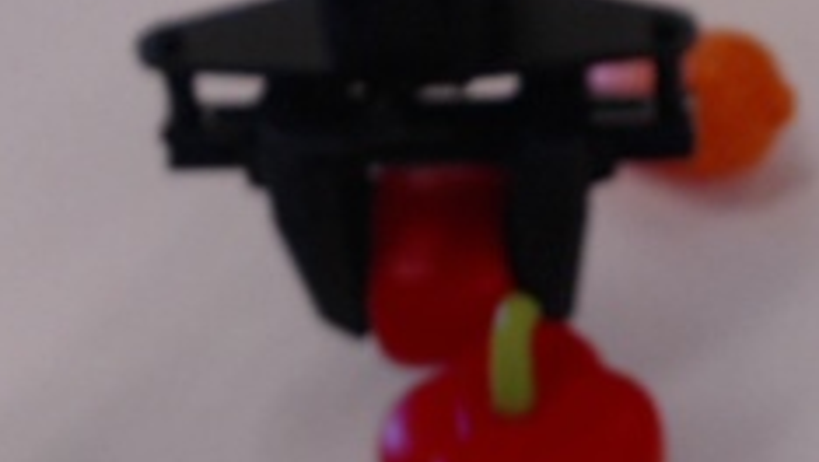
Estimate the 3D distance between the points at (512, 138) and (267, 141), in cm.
4.6
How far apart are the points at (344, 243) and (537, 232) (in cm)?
3.8
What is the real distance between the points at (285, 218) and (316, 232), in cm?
0.7
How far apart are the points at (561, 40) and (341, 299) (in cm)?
7.4
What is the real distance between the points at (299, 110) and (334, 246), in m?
0.03
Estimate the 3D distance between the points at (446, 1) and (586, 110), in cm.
3.7
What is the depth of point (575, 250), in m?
0.41
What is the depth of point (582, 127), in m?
0.40
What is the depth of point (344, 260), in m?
0.41
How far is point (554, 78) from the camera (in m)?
0.40
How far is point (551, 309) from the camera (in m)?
0.42
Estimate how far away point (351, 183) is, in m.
0.42
